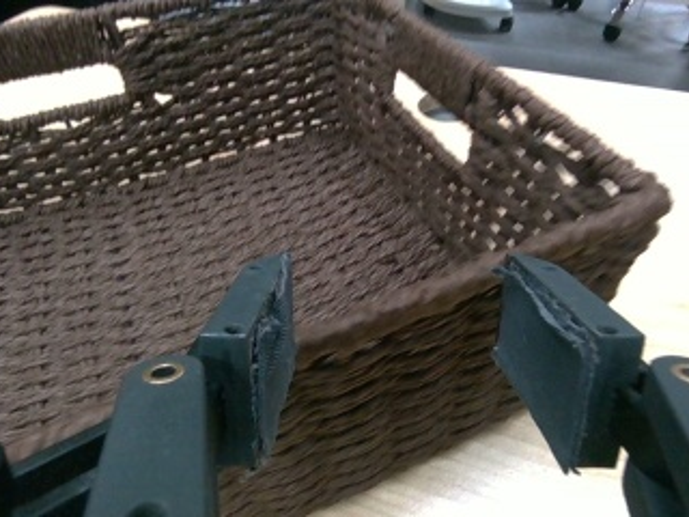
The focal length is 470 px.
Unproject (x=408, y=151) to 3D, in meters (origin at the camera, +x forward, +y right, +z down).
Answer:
(0.296, 0.040, -0.068)

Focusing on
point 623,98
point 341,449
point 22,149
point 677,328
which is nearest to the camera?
point 341,449

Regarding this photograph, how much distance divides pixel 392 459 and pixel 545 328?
13.5 cm

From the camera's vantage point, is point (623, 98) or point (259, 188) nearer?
point (259, 188)

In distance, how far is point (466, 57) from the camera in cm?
23.5

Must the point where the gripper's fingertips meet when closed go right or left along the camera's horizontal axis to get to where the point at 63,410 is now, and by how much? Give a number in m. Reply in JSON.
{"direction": "left", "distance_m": 0.149}

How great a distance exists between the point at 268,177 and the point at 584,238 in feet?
0.768

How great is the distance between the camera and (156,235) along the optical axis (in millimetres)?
305

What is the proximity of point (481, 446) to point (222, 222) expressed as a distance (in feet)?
0.673

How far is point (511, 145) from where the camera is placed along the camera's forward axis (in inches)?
8.69

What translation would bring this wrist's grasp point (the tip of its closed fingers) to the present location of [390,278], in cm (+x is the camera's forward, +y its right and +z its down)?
(16.1, 1.6, 0.3)

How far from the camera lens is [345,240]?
294 mm

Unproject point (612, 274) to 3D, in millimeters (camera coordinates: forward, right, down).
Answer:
(177, 103, 6)

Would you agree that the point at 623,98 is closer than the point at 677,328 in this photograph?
No

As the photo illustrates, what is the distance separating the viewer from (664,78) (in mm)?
1521

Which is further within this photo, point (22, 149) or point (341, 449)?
point (22, 149)

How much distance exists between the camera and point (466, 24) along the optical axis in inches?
71.56

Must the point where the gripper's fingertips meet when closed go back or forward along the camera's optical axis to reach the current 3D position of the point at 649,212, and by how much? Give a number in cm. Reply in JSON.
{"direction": "forward", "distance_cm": 4.9}

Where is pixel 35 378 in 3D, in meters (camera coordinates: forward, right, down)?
(0.242, -0.159, 0.062)

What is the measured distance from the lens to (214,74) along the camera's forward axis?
324mm

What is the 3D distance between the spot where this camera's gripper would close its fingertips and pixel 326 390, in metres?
0.040

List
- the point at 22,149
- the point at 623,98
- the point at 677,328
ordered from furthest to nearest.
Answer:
the point at 623,98 > the point at 22,149 > the point at 677,328

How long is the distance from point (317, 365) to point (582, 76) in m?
1.755

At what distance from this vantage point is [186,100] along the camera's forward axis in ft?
1.070

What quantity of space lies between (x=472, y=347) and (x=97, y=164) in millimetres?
288

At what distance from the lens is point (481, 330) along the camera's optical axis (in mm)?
158

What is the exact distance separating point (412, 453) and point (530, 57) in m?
1.756
